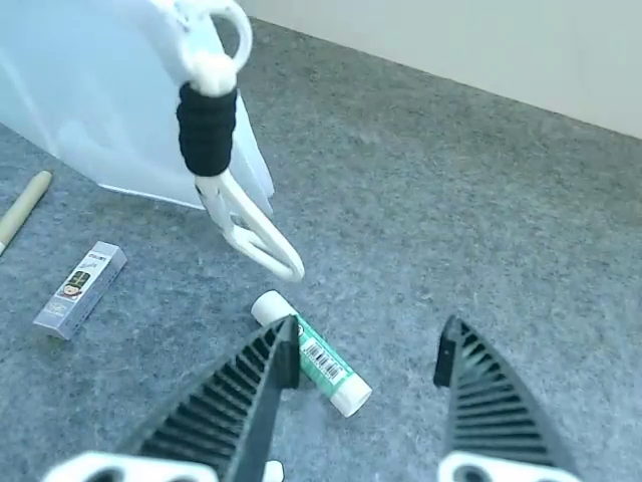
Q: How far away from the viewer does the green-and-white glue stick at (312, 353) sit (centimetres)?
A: 24.4 centimeters
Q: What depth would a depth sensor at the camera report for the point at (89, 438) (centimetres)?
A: 22.9 centimeters
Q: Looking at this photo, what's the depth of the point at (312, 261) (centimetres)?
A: 30.3 centimeters
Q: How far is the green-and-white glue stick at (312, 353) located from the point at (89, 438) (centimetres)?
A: 11.9 centimeters
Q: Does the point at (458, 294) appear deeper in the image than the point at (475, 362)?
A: yes
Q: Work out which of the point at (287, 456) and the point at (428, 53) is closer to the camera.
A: the point at (287, 456)
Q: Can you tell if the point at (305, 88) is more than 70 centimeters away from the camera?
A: no
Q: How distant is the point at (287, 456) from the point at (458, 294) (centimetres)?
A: 14.5 centimeters
